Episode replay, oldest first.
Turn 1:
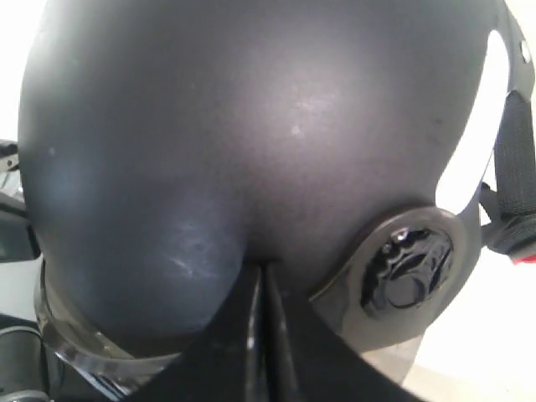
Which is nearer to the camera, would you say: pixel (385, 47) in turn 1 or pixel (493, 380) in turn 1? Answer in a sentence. I'd say pixel (385, 47) in turn 1.
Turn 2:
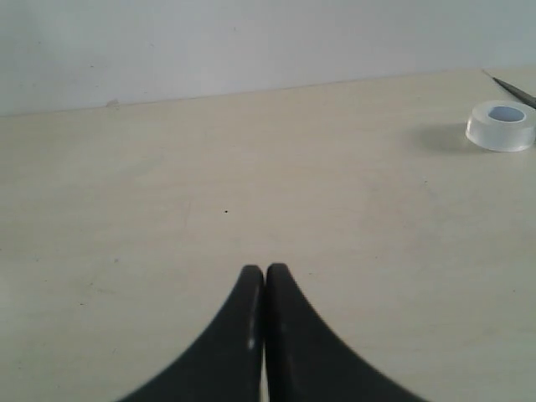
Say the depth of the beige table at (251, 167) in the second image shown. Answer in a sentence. The camera is 0.508 metres from the beige table at (251, 167) in the second image shown.
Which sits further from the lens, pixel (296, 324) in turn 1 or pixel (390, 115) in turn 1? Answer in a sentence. That's pixel (390, 115) in turn 1.
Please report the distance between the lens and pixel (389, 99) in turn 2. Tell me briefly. Close to 0.634 metres.
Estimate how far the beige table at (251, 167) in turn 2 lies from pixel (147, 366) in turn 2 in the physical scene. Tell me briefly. About 0.265 metres, straight-line.
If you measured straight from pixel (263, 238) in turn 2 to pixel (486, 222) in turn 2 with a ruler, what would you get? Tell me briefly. Roughly 0.211 metres.
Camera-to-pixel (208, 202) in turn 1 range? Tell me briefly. Roughly 0.110 metres from the viewpoint.
